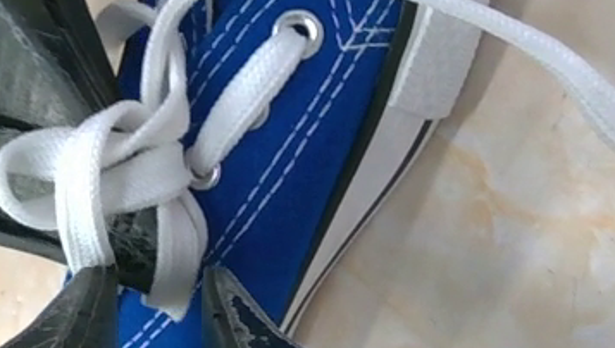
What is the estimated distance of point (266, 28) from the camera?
149mm

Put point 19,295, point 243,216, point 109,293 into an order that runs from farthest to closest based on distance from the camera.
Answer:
point 19,295 → point 243,216 → point 109,293

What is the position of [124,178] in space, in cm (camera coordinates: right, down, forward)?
(-3.5, 0.1, 14.0)

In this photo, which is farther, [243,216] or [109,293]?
[243,216]

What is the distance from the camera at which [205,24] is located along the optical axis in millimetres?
158

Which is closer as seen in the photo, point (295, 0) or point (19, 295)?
point (295, 0)

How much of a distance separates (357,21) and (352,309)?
0.076m

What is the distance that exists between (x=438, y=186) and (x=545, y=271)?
1.15 inches

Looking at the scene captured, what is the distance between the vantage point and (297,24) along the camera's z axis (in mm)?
149

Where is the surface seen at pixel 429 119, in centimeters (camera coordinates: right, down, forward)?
(2.6, -1.2, 16.9)

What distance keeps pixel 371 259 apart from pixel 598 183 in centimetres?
5.4

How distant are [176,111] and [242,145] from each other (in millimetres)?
16

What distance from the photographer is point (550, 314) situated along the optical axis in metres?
0.164

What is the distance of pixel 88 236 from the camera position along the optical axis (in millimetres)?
134

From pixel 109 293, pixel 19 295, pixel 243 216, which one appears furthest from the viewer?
pixel 19 295

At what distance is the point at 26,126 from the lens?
147mm

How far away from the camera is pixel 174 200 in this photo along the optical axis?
0.149 m

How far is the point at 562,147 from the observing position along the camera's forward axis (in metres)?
0.164

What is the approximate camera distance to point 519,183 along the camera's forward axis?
6.62 inches

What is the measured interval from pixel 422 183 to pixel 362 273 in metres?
0.027

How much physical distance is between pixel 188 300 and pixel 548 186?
0.078 m

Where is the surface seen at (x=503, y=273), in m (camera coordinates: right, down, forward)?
(0.041, 0.021, 0.169)
